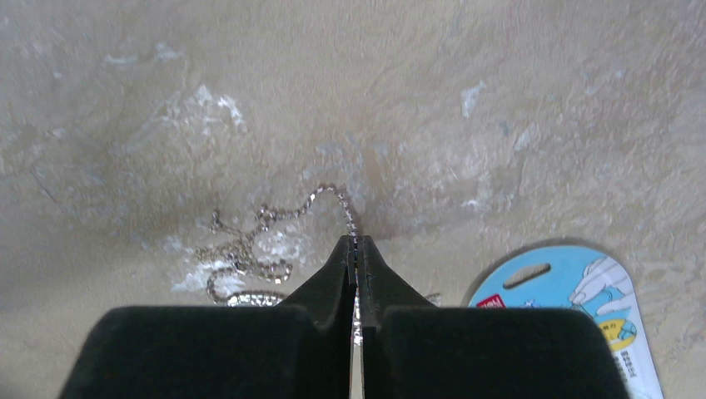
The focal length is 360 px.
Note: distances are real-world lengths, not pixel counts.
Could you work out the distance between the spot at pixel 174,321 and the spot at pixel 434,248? ~135 millimeters
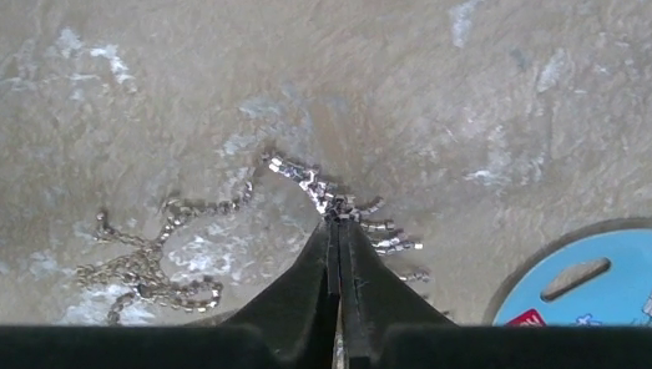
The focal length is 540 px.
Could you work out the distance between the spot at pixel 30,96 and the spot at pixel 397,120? ~95 millimeters
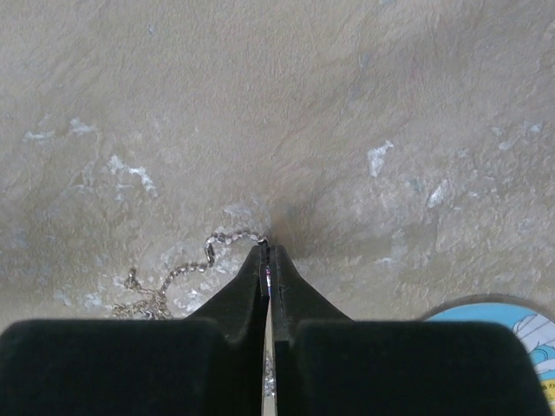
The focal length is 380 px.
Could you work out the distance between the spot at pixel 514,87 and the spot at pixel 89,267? ~176 millimeters
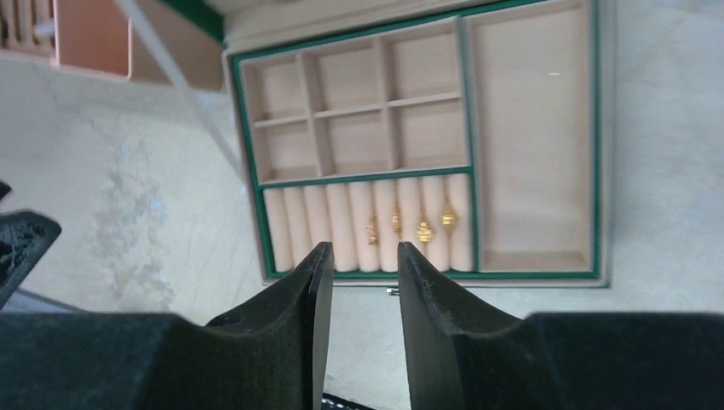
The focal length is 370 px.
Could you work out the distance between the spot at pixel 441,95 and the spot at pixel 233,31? ~142 millimeters
